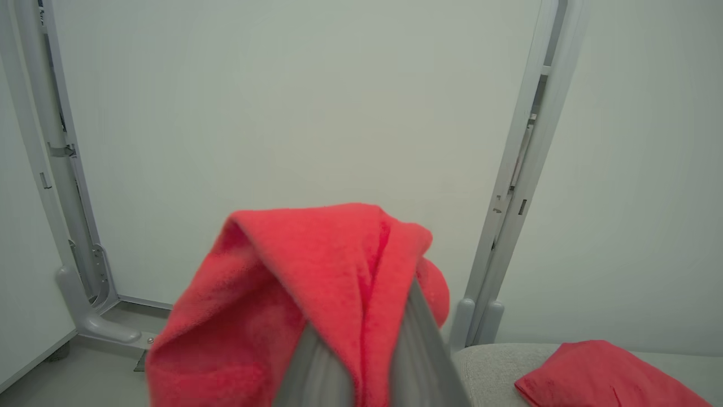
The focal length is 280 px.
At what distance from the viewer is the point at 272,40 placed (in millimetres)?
497

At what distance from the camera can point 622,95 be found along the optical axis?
470 mm

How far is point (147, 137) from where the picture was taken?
0.586 meters

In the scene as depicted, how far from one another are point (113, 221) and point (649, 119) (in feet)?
3.832

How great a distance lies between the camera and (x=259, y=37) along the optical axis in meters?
0.496

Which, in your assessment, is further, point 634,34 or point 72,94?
point 72,94

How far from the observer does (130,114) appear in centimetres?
57.1

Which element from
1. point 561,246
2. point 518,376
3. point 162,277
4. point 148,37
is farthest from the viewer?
point 162,277

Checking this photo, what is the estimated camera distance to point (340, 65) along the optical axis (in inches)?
19.89

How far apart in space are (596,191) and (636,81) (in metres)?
0.206

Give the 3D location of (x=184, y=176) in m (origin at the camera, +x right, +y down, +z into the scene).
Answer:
(-0.395, -0.056, 0.610)

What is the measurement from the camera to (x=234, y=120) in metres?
0.560

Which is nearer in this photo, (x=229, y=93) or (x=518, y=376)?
(x=518, y=376)

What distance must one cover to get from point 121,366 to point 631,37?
123.5cm

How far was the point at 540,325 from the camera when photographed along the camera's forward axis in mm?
648

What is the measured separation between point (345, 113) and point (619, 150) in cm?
52.6

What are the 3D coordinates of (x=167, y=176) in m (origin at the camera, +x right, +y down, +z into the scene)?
(-0.436, -0.057, 0.613)

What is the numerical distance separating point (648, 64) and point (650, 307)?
20.92 inches

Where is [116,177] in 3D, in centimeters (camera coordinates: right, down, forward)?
(-56.9, -5.5, 62.5)

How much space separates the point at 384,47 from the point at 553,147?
372 millimetres

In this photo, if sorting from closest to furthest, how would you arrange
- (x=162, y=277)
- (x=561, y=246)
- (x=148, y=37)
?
(x=148, y=37)
(x=561, y=246)
(x=162, y=277)

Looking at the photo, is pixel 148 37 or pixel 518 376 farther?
pixel 148 37

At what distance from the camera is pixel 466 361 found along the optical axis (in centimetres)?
38.8
